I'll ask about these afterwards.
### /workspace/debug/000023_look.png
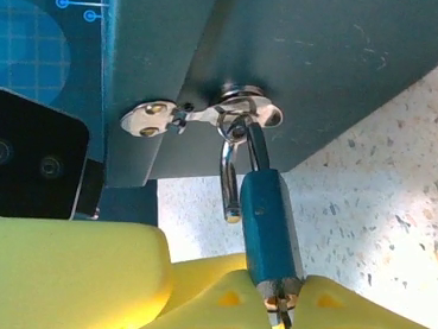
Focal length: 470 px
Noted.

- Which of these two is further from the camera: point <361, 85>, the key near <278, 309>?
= point <361, 85>
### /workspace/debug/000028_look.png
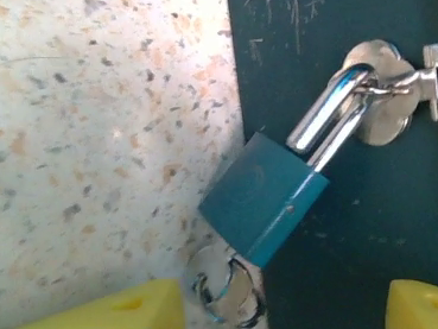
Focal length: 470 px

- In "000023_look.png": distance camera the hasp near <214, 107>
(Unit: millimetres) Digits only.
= 106
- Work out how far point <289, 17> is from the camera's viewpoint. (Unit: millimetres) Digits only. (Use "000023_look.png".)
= 76
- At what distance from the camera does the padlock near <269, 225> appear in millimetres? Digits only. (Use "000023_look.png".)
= 90
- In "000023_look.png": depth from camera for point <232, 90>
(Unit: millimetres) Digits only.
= 101
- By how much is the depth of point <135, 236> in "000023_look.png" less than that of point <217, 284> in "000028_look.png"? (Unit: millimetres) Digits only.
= 29
